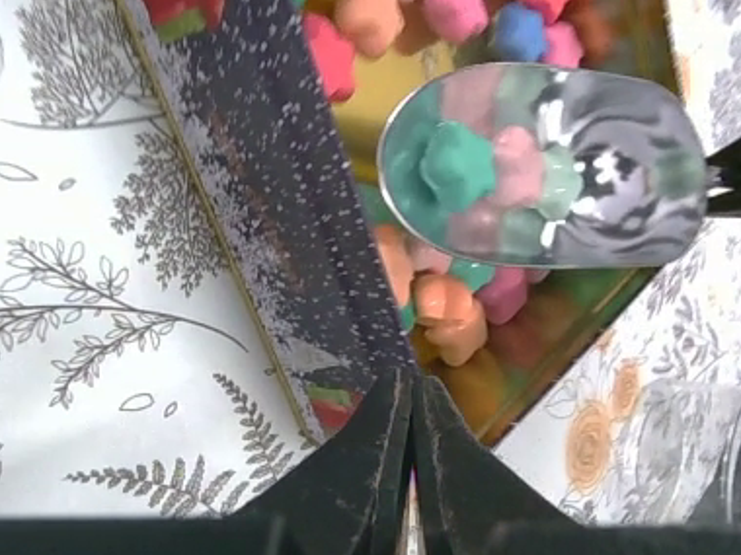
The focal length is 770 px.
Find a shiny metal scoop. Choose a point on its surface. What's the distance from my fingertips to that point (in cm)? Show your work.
Where the fingertips would meet: pixel (410, 389), depth ~ 14.9 cm
Shiny metal scoop: pixel (624, 133), depth ~ 23.8 cm
Forward = object depth - fingertip depth = 23.8 - 14.9 = 8.9 cm
Right of the fingertips ~ 6.6 cm
Down from the fingertips ~ -6.9 cm
Total distance = sqrt(forward**2 + right**2 + down**2) = sqrt(8.9**2 + 6.6**2 + (-6.9)**2) = 13.1 cm
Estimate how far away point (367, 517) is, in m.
0.079
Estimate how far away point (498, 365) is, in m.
0.243
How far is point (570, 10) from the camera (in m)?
0.292
